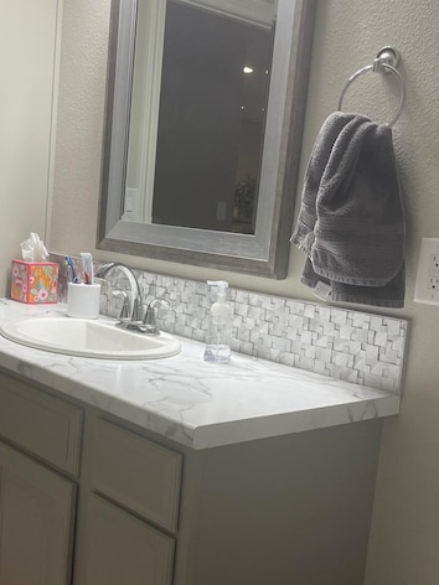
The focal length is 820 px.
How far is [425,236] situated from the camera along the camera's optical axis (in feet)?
5.24

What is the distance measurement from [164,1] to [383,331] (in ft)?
3.57

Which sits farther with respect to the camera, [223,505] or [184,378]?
[184,378]

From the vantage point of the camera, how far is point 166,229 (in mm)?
2153

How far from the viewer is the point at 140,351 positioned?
1.81 m

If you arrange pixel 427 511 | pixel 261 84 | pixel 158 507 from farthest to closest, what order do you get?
pixel 261 84 > pixel 427 511 > pixel 158 507

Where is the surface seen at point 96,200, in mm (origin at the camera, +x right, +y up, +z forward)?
(-366, 273, 2420)

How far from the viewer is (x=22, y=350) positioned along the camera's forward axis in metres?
1.73

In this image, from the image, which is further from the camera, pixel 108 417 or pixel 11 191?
pixel 11 191

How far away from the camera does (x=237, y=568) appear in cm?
140

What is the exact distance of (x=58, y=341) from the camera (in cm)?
210

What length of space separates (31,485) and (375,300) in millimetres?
783

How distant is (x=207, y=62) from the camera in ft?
6.67

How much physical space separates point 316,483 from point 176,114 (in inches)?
41.4

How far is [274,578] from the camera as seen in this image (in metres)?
1.48

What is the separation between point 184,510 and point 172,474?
6 centimetres

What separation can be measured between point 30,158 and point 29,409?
1.09m

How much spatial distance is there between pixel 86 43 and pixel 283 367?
4.01 ft

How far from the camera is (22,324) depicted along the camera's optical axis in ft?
6.73

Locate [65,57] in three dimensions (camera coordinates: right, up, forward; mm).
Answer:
(-475, 722, 2518)

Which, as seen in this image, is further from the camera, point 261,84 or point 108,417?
point 261,84

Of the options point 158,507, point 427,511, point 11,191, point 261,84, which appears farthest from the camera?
point 11,191

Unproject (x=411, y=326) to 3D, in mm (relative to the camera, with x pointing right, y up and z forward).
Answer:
(367, -67, 1614)
